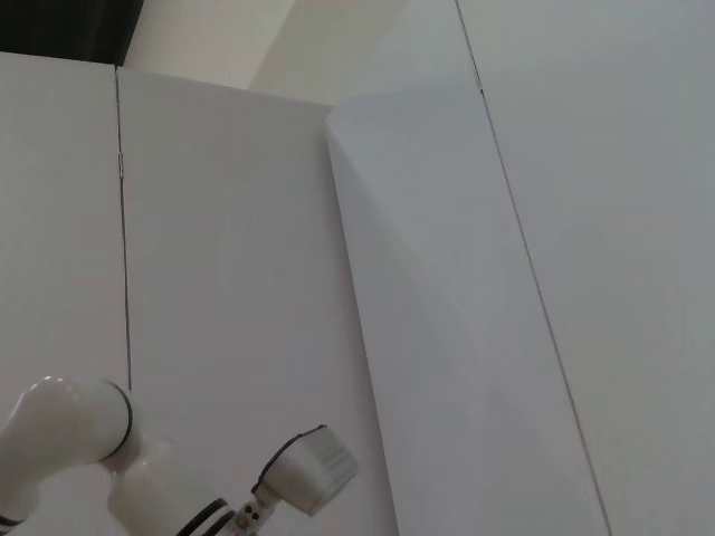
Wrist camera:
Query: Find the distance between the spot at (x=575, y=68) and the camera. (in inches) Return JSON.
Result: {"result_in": 27.7}
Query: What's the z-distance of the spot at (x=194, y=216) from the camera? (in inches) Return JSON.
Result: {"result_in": 41.9}
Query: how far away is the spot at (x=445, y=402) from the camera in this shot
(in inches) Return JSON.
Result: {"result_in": 35.8}
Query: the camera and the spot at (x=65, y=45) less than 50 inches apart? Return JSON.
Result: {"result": false}
